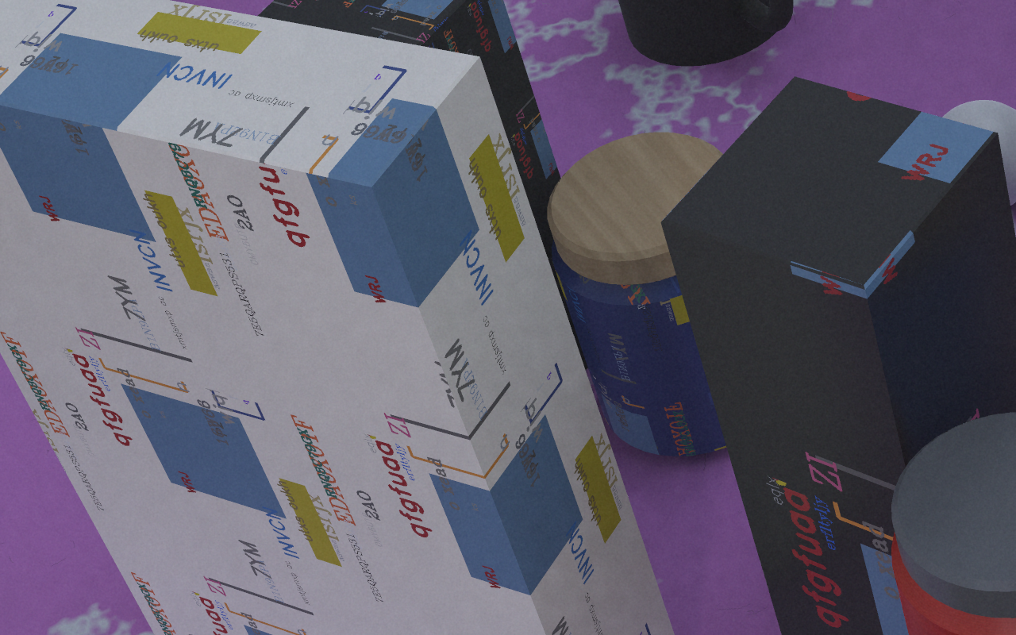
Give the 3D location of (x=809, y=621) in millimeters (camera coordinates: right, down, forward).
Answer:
(97, 98, 835)

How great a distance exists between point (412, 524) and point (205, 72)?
0.500ft

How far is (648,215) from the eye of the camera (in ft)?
2.897

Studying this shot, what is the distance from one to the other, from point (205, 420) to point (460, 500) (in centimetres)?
9.6

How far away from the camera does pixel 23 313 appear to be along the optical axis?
80.9cm

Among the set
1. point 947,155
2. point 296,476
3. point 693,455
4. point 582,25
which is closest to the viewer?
point 947,155

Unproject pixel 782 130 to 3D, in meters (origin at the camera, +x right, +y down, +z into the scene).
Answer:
(0.079, -0.054, 0.745)

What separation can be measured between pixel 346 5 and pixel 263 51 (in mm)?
178

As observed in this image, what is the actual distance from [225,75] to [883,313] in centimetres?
19.0

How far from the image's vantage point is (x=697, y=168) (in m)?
0.894

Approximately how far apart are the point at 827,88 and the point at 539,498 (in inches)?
5.75

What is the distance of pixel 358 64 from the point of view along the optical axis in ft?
2.279

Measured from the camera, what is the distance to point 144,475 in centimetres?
84.5

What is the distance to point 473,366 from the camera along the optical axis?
28.05 inches

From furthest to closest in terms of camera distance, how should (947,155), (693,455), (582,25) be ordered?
(582,25)
(693,455)
(947,155)

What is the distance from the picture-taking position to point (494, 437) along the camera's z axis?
729mm

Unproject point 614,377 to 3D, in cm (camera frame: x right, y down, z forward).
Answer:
(3.8, 2.1, 91.7)

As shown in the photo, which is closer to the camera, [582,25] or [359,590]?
[359,590]

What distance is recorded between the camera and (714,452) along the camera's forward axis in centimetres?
93.9

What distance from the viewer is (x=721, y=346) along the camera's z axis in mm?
755

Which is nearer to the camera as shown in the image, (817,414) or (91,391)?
(817,414)

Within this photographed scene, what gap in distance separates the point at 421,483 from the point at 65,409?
0.494 ft
